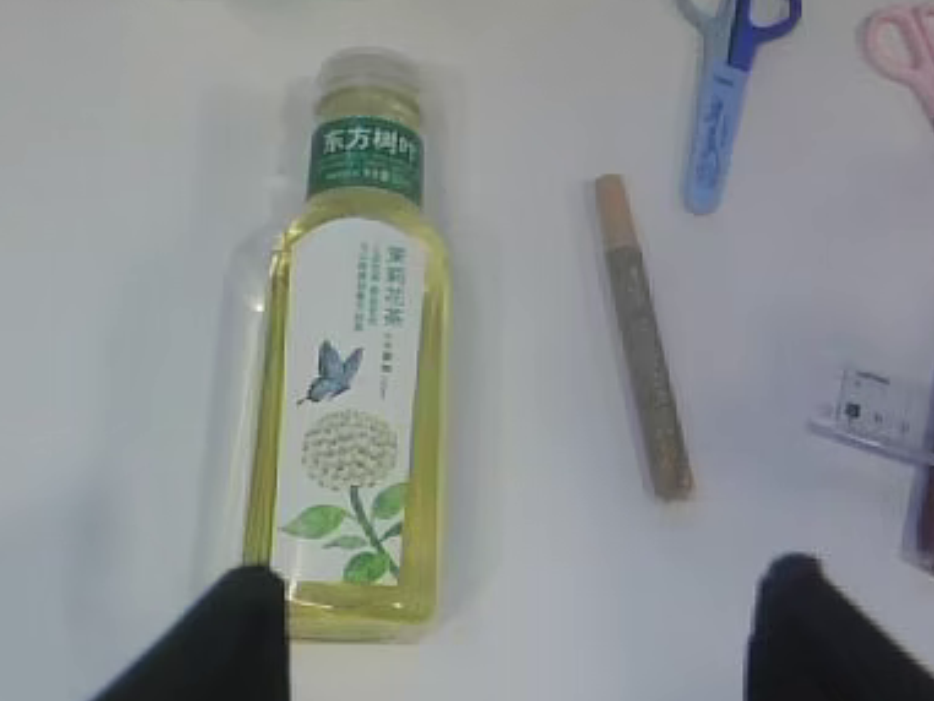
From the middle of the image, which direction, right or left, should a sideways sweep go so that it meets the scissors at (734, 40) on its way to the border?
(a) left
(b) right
(b)
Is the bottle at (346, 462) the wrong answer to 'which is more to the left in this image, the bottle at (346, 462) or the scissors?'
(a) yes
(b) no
(b)
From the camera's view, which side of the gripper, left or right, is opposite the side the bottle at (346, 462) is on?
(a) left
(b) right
(b)
